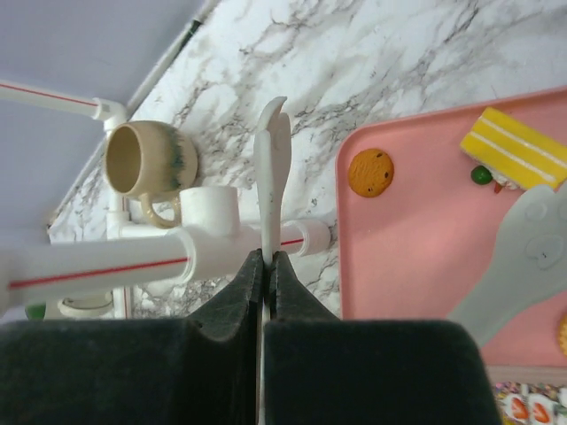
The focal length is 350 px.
d(the orange cookie at (370, 172), the pink tray at (416, 257)):
8.3 cm.
width of the orange cookie:
4.4 cm.
the yellow cake slice depth value:
22.4 cm.
